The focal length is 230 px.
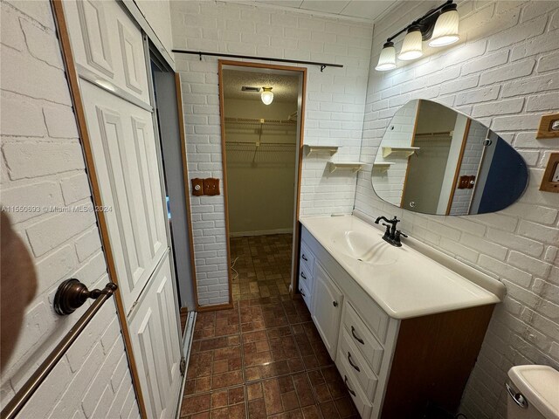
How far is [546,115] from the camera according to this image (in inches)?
33.4

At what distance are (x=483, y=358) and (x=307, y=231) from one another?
124 cm

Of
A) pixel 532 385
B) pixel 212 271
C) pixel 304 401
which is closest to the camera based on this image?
pixel 532 385

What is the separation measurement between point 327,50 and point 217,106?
95 cm

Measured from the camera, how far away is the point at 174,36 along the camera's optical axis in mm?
1517

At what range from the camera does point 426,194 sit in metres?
1.40

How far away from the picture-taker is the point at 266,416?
132 cm

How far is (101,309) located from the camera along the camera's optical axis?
24.8 inches

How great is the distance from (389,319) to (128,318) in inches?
39.5

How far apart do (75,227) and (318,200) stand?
1.74 metres

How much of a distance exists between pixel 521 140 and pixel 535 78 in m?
0.23

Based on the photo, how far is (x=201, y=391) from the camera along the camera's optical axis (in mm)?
1443

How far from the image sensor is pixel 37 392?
409mm

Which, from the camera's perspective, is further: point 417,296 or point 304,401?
point 304,401

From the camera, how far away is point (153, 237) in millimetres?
1062

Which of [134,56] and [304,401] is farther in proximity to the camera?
[304,401]

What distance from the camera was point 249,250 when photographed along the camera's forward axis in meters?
3.35

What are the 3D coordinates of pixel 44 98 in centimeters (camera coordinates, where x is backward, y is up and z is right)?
(-46, 23, -47)

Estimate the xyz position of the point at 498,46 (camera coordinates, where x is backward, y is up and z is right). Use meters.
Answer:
(-1.00, 0.72, 0.97)

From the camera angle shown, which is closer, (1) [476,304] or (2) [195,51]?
(1) [476,304]

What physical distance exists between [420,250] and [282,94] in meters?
2.48

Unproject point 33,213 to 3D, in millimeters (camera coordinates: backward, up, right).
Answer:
(-422, -7, -460)

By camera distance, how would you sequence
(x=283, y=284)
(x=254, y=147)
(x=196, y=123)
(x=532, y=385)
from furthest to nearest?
(x=254, y=147) → (x=283, y=284) → (x=196, y=123) → (x=532, y=385)
